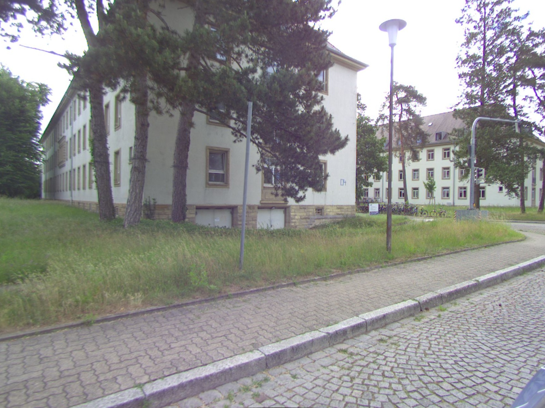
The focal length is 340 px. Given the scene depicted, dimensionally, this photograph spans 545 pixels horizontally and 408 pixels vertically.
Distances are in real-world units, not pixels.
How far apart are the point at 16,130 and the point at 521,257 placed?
5441cm

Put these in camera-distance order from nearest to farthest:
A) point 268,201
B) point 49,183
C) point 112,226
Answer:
point 112,226, point 268,201, point 49,183

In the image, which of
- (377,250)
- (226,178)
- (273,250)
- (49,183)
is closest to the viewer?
(273,250)

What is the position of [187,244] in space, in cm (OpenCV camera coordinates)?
(-160, 75, 644)

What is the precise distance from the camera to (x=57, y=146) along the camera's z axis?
44.9m

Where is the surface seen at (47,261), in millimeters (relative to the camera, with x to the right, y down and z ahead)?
(-3451, 852, 5275)

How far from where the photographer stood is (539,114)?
32.0 metres

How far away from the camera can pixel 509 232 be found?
533 inches

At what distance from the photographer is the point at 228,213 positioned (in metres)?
20.5

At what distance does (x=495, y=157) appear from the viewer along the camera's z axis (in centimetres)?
3172

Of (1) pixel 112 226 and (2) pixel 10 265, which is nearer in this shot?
(2) pixel 10 265

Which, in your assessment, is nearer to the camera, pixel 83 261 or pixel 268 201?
pixel 83 261

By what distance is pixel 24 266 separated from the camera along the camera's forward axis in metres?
5.40

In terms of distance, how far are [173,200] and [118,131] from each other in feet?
31.2

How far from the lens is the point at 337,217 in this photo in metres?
26.0

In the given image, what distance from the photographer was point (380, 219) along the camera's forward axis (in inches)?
994

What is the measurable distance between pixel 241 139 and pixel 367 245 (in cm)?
1137

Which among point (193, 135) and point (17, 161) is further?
point (17, 161)

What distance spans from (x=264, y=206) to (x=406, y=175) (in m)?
52.6

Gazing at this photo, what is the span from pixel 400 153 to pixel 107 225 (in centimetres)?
6537

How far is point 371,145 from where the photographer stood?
3872 centimetres

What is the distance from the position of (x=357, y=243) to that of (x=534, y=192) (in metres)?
63.9

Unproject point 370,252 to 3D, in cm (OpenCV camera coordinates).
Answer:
(223, 105, 767)
